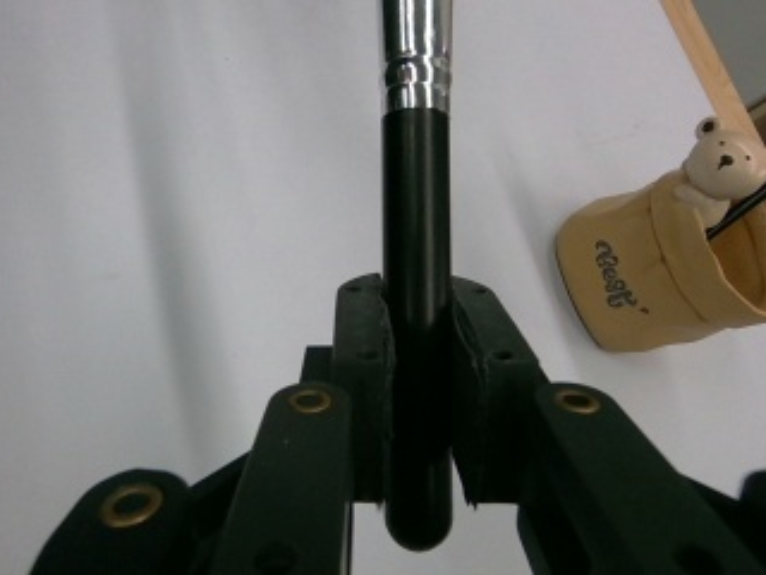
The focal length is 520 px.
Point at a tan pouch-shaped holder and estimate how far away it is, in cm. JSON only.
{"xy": [664, 288], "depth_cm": 22.3}
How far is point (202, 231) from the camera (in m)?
0.21
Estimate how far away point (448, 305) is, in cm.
8.2
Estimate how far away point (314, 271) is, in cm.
22.1
